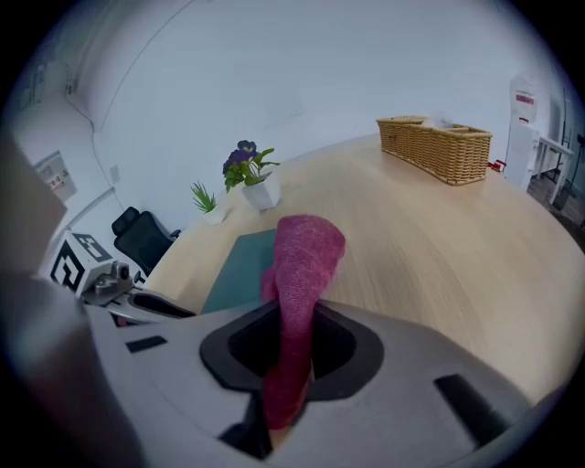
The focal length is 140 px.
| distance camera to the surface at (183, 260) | 30.8 cm. |
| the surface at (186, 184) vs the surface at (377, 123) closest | The surface at (377, 123). |
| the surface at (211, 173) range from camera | 89.6 cm. |
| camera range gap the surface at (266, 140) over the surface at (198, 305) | 57.8 cm. |
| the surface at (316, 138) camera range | 73.2 cm. |
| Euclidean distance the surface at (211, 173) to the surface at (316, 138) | 78.0 cm. |
